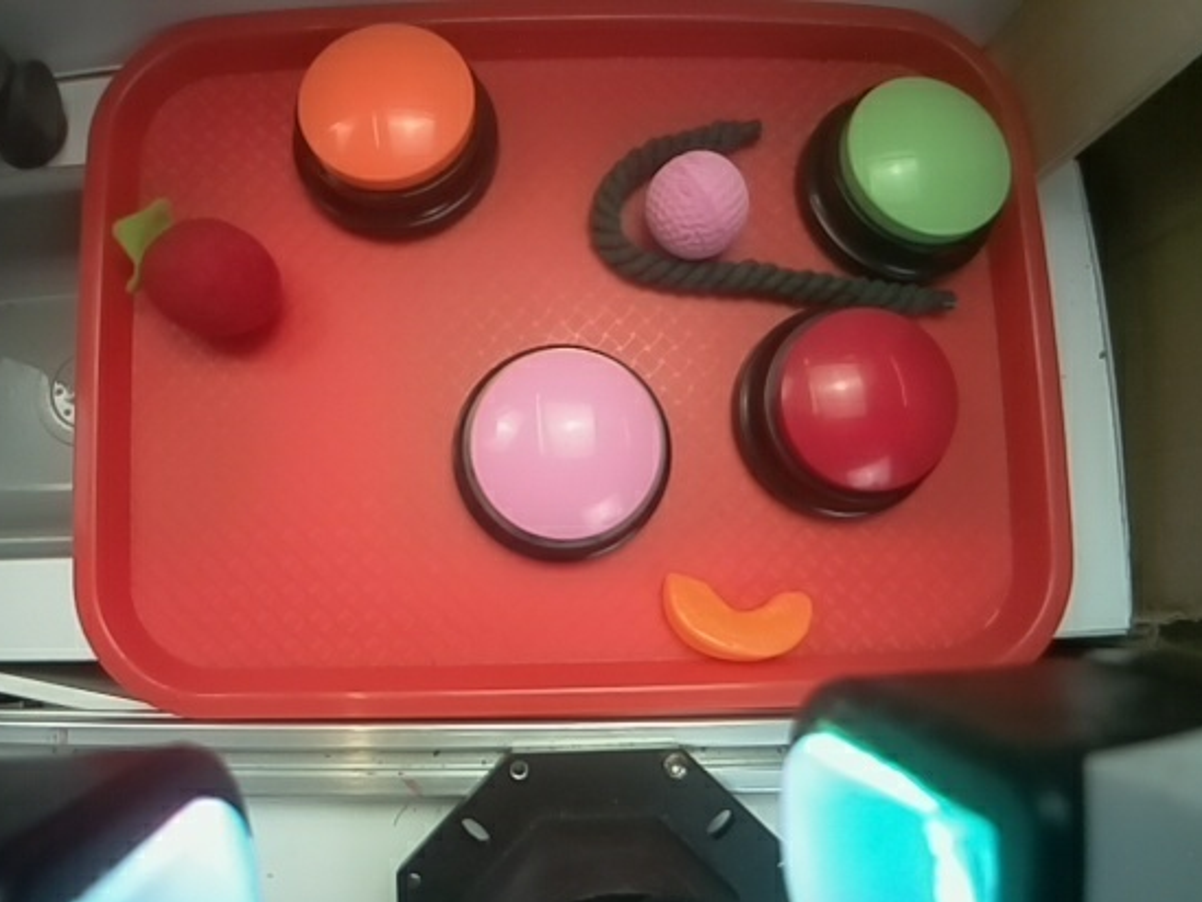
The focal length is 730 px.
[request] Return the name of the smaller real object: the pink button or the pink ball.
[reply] The pink ball
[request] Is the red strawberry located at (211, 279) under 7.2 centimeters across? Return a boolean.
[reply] True
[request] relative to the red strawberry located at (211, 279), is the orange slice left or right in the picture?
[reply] Right
